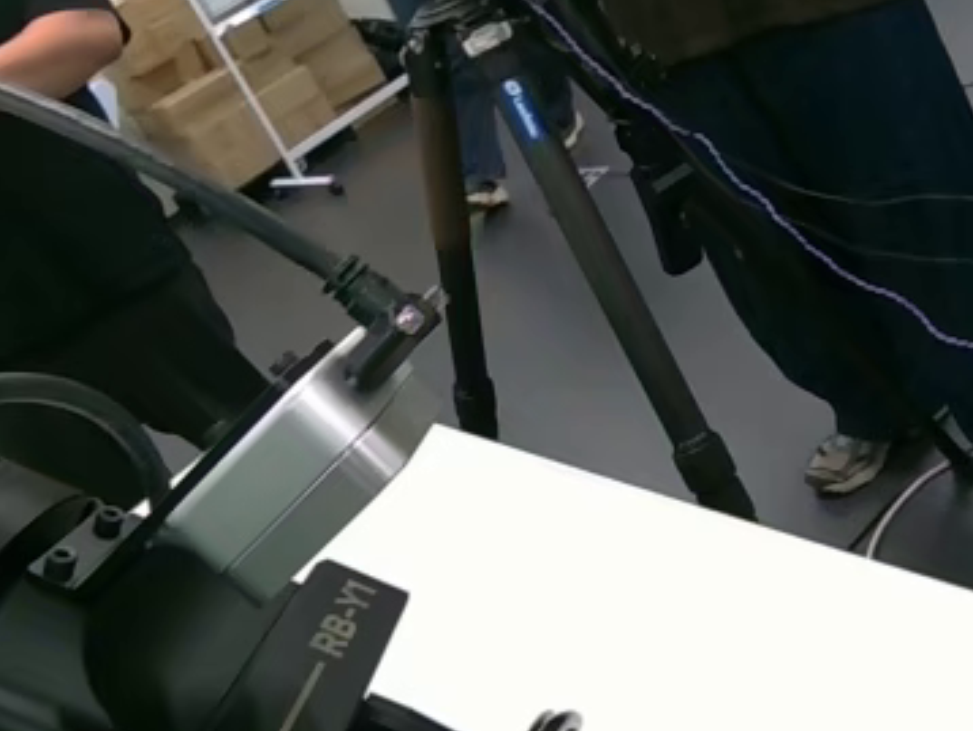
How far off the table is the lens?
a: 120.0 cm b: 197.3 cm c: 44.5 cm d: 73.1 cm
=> c
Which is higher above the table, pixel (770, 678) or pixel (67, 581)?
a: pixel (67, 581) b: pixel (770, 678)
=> a
